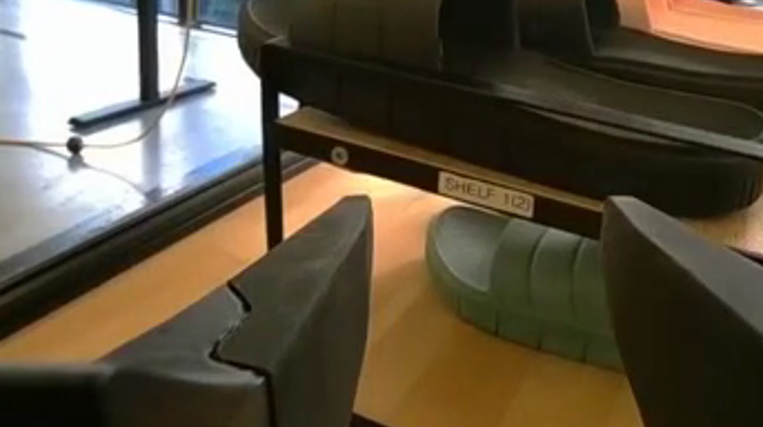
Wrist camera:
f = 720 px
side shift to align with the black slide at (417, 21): 1.4 cm left
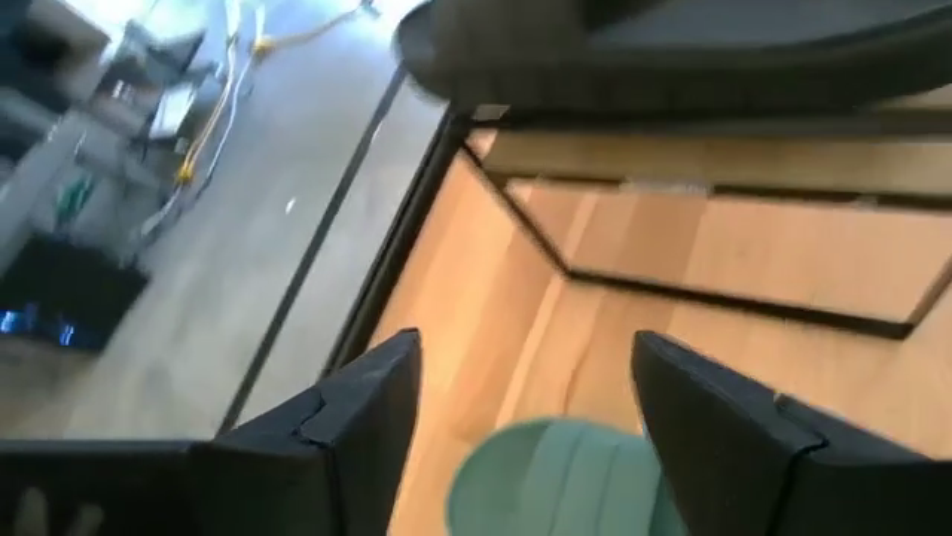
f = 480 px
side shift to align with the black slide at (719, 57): 6.9 cm right
